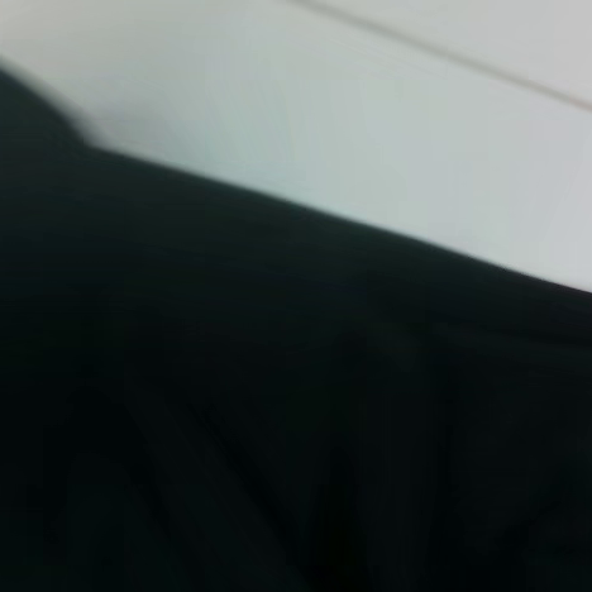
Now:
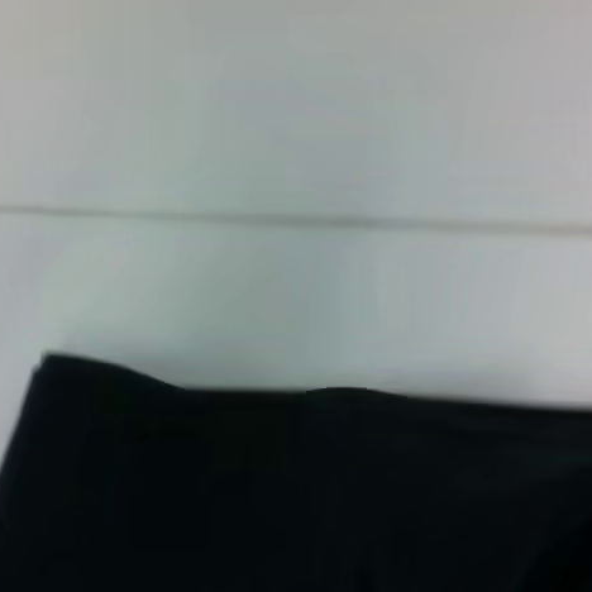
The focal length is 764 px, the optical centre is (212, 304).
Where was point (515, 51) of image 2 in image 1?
out of view
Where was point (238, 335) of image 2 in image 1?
[210, 120]
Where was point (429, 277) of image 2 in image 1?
[434, 114]
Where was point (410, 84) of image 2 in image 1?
out of view
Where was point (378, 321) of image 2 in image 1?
[370, 147]
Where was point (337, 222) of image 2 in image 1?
[348, 23]
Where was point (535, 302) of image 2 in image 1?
[534, 170]
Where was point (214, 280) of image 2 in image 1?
[193, 48]
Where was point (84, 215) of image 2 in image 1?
out of view
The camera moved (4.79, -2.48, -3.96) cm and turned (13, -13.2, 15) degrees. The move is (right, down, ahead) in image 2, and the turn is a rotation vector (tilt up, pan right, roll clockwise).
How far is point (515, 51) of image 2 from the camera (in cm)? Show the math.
Match in image 1: out of view, so can't triangulate
Estimated depth: about 37.1 cm
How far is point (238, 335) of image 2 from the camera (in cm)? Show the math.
Match in image 1: (210, 120)
Lens distortion: small
Without the rotation = (210, 120) rotated by (-13, 13.2, -15) degrees = (360, 277)
Disparity in x = 360 - 238 = 122 px
Pixels from centre = 360 - 212 = 148 px
Depth = (focal length * move right - pixels from centre * move ahead) / disparity = (764 * 4.79 - 148 * (-3.96)) / 122 = (3659.56 - (-586.08)) / 122 = 4245.64 / 122 = 34.8 cm
